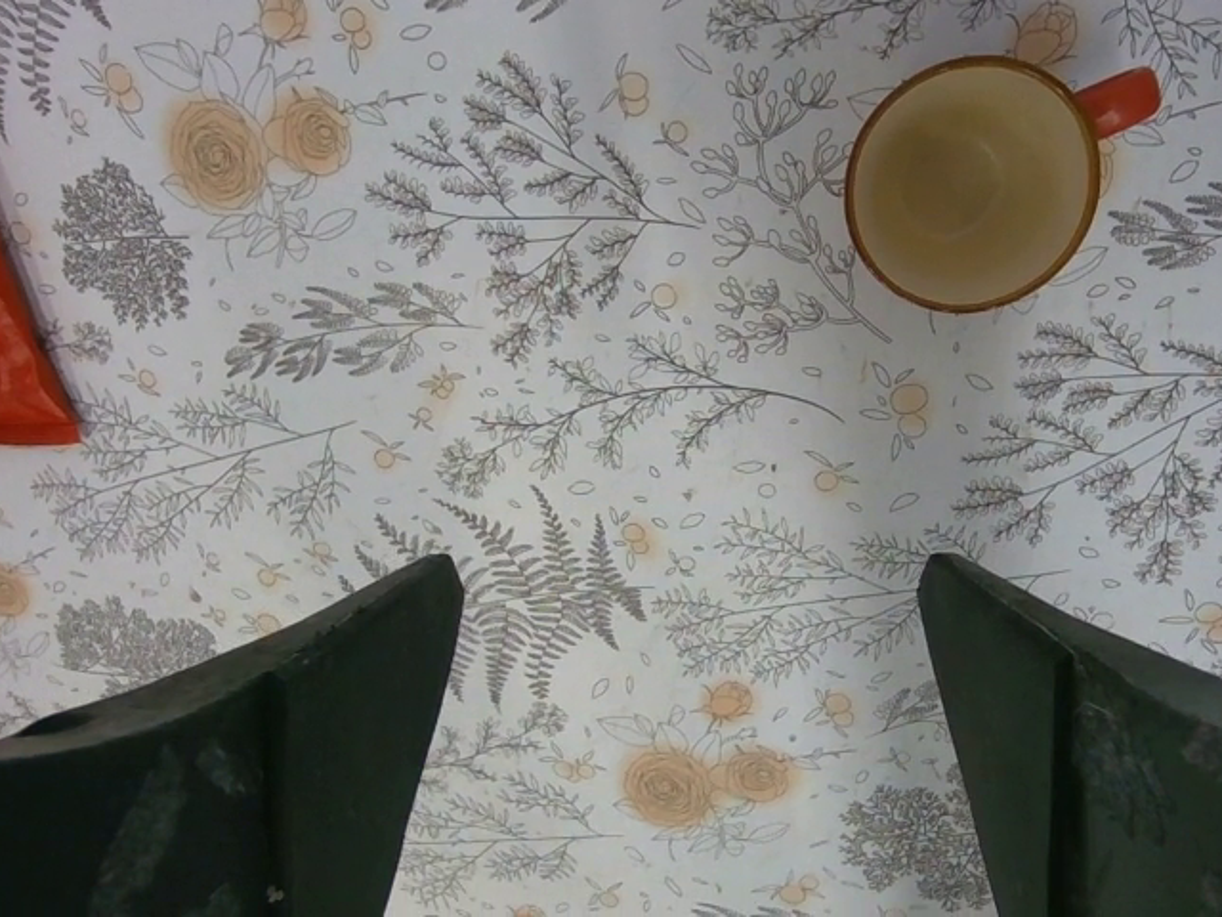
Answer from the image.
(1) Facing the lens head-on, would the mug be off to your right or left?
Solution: Left.
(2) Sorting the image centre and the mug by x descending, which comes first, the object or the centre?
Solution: The object.
